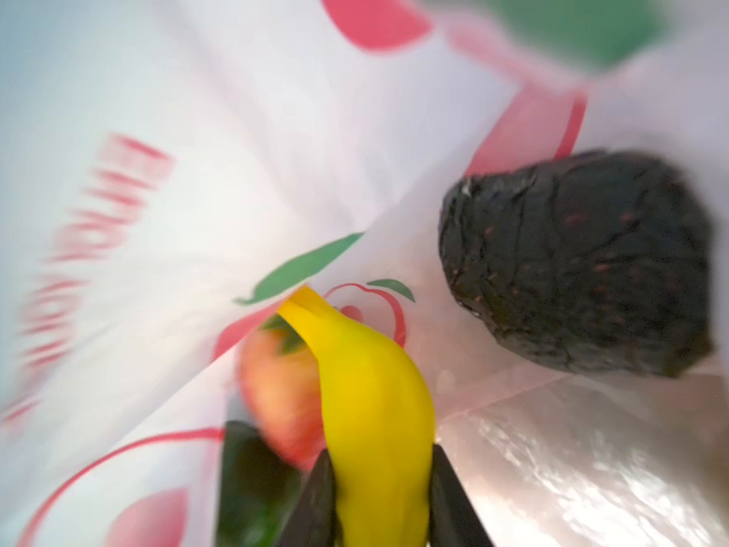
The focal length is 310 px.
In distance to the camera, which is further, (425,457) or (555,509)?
(555,509)

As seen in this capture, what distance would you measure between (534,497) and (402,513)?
0.074 m

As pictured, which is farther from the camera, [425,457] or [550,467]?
[550,467]

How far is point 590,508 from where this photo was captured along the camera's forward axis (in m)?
0.105

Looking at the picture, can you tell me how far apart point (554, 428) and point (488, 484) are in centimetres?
3.5

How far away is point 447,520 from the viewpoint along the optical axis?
0.222ft

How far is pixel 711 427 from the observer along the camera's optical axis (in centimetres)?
9.2

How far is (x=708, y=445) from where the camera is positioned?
9.2 cm

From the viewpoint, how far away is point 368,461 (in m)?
0.077

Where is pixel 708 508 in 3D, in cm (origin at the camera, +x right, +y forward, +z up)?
(10.8, 9.1, -6.8)

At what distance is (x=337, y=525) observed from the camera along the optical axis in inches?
2.98

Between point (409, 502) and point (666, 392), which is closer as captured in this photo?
point (409, 502)

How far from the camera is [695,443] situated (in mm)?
93

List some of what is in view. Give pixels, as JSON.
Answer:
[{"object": "plastic bag", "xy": [198, 156]}, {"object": "banana", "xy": [378, 402]}]

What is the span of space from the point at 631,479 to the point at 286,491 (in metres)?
0.130

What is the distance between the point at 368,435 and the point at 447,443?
70 millimetres

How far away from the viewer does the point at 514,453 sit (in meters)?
0.118

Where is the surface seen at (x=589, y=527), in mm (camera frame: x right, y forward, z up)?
(80, 105, -85)
